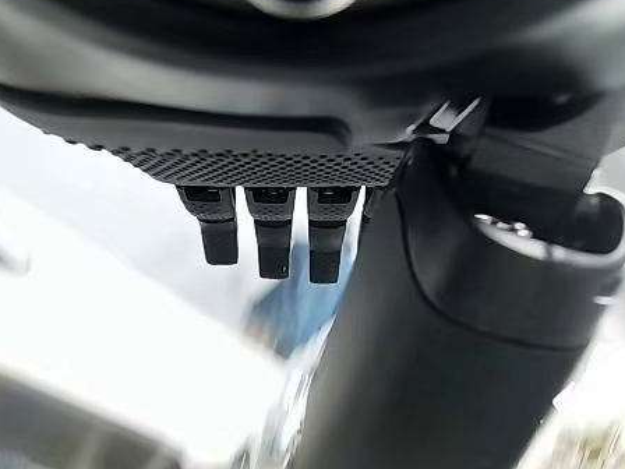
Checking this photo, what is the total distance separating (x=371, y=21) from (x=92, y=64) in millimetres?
34

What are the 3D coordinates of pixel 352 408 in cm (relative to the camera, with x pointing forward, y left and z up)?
(7.6, -0.7, -3.2)

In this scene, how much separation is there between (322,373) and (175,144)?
0.054m

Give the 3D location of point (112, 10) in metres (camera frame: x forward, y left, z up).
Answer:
(0.047, 0.022, 0.024)

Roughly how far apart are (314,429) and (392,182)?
2.19 inches

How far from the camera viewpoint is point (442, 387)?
6.5cm

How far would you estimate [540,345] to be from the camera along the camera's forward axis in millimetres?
60

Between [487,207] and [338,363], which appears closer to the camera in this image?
[487,207]

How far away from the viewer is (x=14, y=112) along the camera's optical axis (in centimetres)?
6.1

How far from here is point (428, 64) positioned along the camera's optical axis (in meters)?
0.048

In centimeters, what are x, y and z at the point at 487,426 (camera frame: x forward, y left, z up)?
(6.7, -2.8, -3.1)

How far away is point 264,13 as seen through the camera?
1.87 inches

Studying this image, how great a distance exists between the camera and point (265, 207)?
15.0cm

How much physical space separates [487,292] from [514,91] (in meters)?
0.025

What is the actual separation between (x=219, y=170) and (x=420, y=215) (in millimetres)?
44

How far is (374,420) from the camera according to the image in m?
0.073

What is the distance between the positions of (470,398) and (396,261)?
0.024 meters

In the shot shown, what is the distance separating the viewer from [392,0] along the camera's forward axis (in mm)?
46

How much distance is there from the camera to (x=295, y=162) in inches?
3.19

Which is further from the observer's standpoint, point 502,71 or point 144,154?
point 144,154
